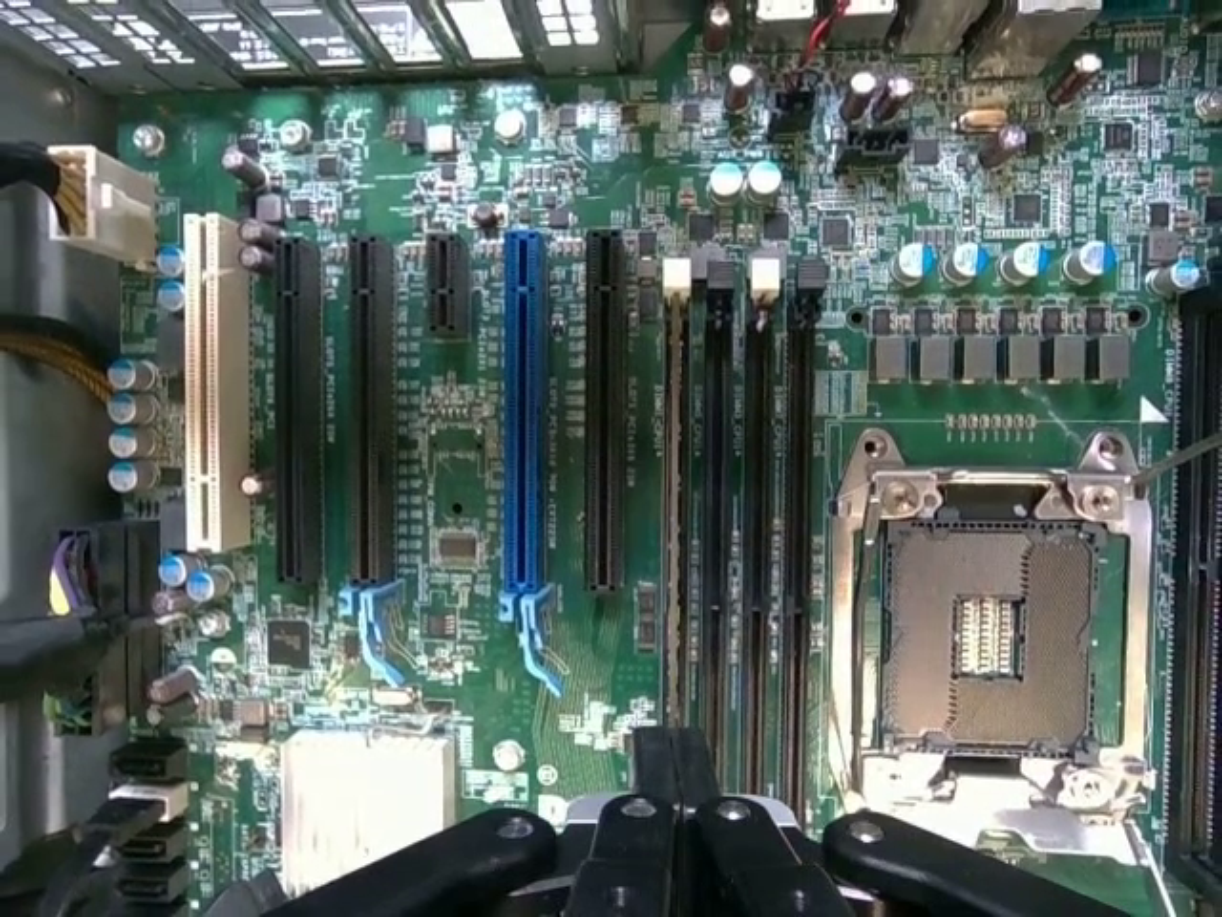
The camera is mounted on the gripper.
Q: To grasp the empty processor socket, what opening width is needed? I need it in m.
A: 0.048 meters.
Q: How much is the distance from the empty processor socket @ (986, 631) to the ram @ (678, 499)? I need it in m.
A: 0.084 meters.
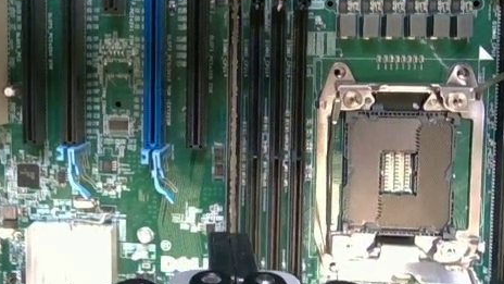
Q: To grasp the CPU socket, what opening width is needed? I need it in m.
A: 0.077 meters.
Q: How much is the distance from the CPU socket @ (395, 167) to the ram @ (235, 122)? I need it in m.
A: 0.079 meters.
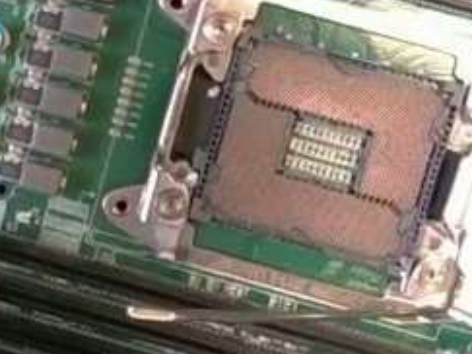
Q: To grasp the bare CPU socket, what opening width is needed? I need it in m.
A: 0.059 meters.
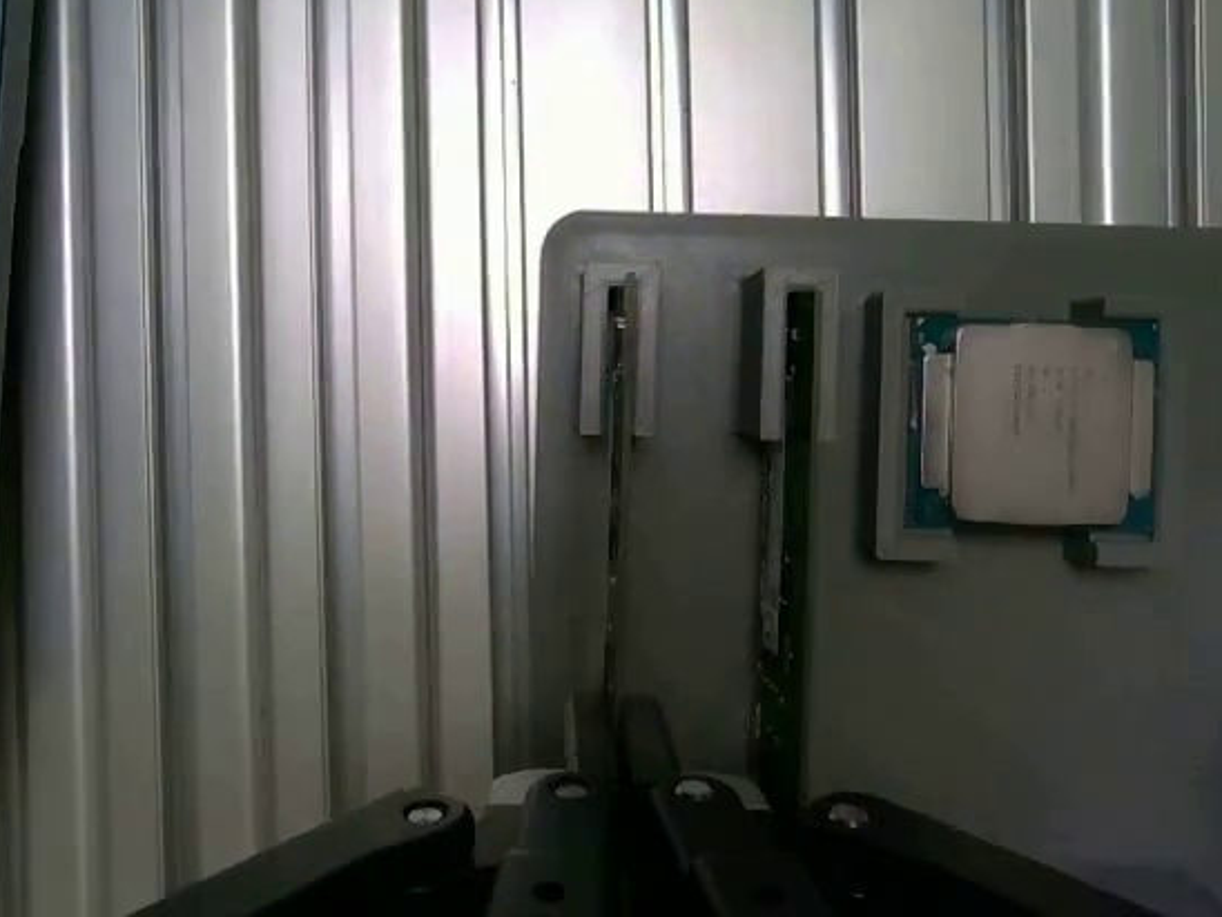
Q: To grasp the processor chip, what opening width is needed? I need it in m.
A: 0.039 meters.
